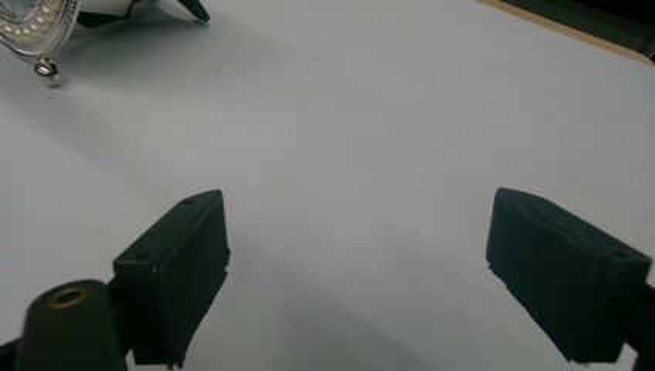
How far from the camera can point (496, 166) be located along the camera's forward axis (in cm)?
20.4

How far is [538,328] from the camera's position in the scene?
14.1cm

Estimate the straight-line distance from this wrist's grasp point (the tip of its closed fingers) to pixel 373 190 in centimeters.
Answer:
6.2

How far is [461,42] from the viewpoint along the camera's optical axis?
0.995ft

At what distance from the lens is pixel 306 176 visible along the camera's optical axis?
0.170 meters

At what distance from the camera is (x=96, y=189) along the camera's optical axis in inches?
5.66

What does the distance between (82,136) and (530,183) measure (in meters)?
0.244

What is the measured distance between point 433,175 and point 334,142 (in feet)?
0.191

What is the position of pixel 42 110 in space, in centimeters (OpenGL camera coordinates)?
(-14.1, 3.7, -16.5)

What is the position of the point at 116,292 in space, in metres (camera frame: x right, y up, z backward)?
(-0.038, -0.020, -0.061)

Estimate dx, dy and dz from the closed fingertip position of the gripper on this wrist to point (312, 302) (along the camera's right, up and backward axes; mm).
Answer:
(-14, -39, -18)

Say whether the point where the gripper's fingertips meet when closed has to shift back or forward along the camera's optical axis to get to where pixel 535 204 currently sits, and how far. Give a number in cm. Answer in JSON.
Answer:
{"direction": "back", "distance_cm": 2.9}

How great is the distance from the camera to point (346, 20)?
287 millimetres

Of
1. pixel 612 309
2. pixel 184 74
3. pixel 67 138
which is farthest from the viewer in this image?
pixel 184 74

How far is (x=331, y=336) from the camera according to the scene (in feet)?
0.407

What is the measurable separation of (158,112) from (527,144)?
9.05 inches

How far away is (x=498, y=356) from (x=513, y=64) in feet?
0.858

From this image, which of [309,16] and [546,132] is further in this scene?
[309,16]

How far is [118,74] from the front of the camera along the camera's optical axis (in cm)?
19.2

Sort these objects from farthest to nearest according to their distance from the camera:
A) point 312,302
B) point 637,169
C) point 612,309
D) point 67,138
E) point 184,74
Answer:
point 637,169, point 184,74, point 67,138, point 312,302, point 612,309

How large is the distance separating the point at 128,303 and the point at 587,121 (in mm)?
320

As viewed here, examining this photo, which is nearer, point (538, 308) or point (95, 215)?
point (538, 308)

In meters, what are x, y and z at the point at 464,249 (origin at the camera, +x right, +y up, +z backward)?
(0.066, -0.031, -0.160)

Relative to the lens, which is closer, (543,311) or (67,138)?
(543,311)

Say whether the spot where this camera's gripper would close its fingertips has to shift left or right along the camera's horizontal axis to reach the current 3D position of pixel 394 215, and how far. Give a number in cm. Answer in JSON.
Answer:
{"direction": "right", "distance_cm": 2.4}

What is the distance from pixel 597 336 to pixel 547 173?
171 millimetres

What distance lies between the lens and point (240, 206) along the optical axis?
15.2 cm
